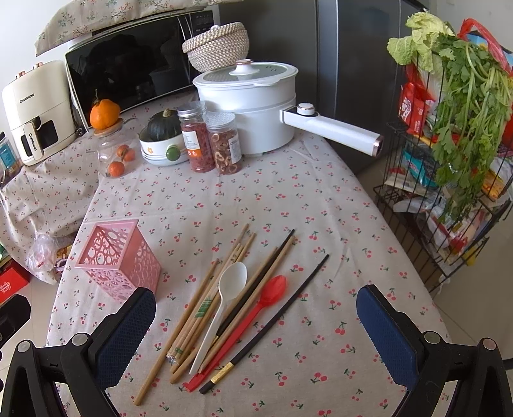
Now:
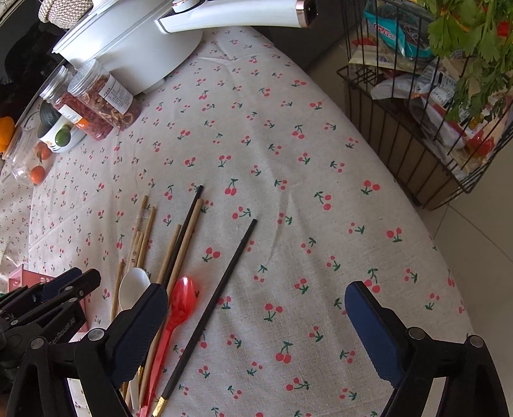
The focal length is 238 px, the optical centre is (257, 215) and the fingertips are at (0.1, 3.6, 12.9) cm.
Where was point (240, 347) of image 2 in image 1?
[310, 325]
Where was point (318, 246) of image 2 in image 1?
[363, 274]
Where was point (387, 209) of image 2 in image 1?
[401, 262]
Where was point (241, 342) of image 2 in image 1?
[311, 322]
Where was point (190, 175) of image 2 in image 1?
[284, 222]
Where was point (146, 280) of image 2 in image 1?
[245, 274]
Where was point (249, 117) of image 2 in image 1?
[326, 200]
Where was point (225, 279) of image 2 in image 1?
[305, 283]
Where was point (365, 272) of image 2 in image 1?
[388, 290]
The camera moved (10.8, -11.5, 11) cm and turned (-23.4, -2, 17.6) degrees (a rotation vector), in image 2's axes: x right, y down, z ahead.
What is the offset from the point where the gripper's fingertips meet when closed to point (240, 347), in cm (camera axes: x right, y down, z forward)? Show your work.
Same point in image 1: (310, 325)
Lens distortion: large, but it mostly cancels out here
With the camera's turn undone = (310, 325) rotated by (23.4, 2, -17.6) degrees = (329, 202)
Parallax in y = 202 - 347 = -145 px
Pixels from centre = 202 - 215 = -13 px
Depth = (focal length * move down - pixels from centre * move ahead) / parallax = (238 * (-11.5) - (-13) * 11) / (-145) = (-2737 - (-143)) / (-145) = -2594 / (-145) = 17.9 cm
Right of the camera ≈ -1.5 cm
Down from the camera ≈ 11.2 cm
From the fingertips = (right, down, depth) - fingertips = (-1.5, 11.2, 17.9) - (0.1, 3.6, 12.9) = (-1.6, 7.6, 5.0) cm
Between the fingers? no
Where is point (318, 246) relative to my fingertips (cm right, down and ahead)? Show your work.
Same point in image 1: (363, 274)
Lens distortion: large, but it mostly cancels out here
With the camera's turn undone = (363, 274) rotated by (23.4, 2, -17.6) degrees = (372, 140)
Parallax in y = 140 - 246 = -106 px
Pixels from centre = 140 - 215 = -75 px
Depth = (focal length * move down - pixels from centre * move ahead) / parallax = (238 * (-11.5) - (-75) * 11) / (-106) = (-2737 - (-825)) / (-106) = -1912 / (-106) = 18.0 cm
Right of the camera ≈ 4.8 cm
Down from the camera ≈ 2.4 cm
From the fingertips = (right, down, depth) - fingertips = (4.8, 2.4, 18.0) - (0.1, 3.6, 12.9) = (4.7, -1.2, 5.1) cm
Between the fingers? no
